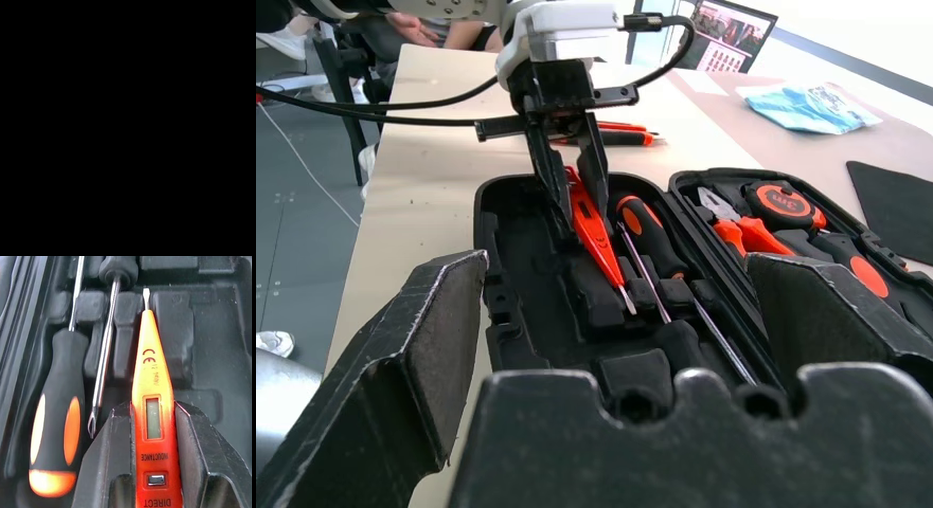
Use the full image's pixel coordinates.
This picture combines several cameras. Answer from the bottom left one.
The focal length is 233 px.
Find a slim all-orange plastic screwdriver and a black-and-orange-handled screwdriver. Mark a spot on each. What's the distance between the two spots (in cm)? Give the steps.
Slim all-orange plastic screwdriver: pixel (153, 432), depth ≈ 8.5 cm
Black-and-orange-handled screwdriver: pixel (58, 426), depth ≈ 10.7 cm
Gap in the image plane ≈ 4.2 cm
Depth gap = 10.7 − 8.5 = 2.2 cm
Distance = √(gap in the image plane² + depth gap²) = √(4.2² + 2.2²) = 4.7 cm
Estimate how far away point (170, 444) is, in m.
0.08
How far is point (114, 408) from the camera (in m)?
0.09
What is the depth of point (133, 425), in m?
0.08
